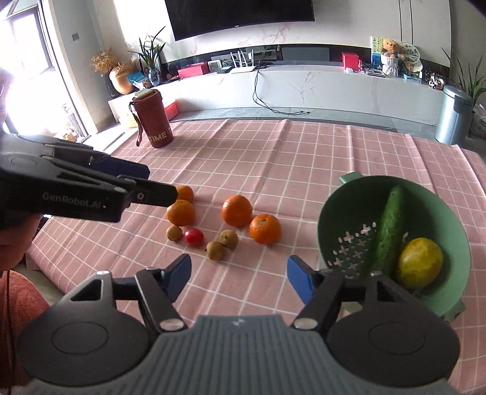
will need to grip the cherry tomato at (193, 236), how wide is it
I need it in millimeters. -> 29 mm
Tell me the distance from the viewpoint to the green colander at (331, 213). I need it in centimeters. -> 25.4 cm
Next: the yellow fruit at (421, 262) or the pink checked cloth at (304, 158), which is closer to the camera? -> The yellow fruit
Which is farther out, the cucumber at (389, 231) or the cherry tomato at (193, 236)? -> The cherry tomato
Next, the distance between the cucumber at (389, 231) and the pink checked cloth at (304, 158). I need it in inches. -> 10.2 in
